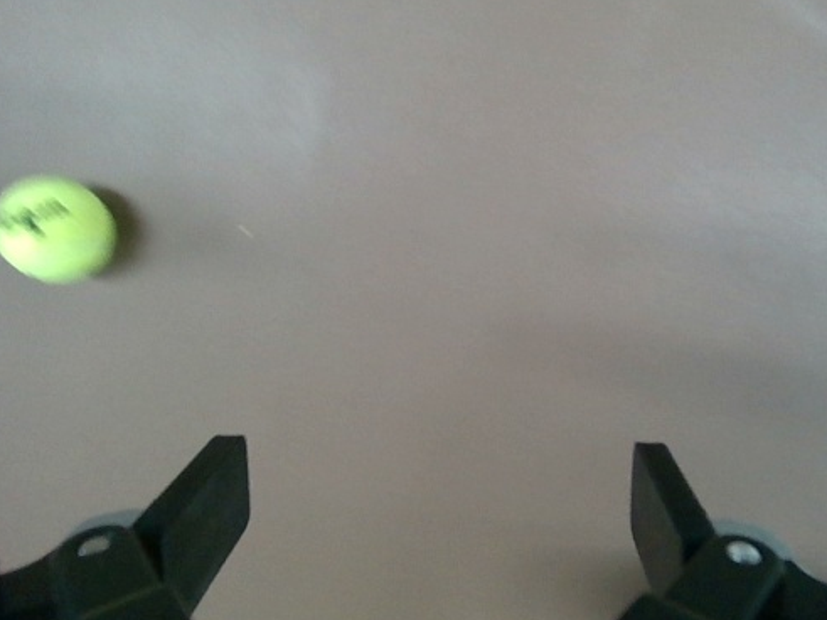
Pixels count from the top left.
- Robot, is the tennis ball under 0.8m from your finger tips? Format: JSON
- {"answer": true}
